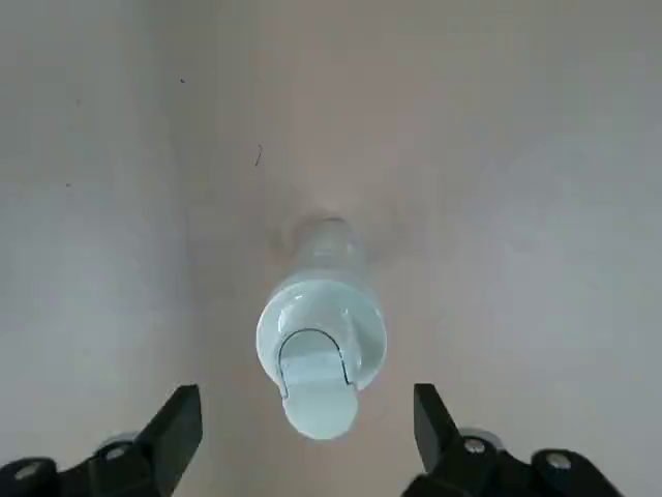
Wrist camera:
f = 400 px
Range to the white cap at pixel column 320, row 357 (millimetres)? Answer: About 149 mm.
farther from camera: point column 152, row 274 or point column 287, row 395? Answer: The farther one is point column 152, row 274.
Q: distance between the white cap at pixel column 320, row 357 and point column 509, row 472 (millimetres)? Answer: Estimated: 73 mm.
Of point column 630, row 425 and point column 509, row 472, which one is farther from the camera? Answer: Point column 630, row 425 is further away.
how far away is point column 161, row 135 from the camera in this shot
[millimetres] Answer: It's about 375 mm away.
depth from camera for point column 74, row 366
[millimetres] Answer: About 425 mm.
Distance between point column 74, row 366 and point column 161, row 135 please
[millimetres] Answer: Around 264 mm.
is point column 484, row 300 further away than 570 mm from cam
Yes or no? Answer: no
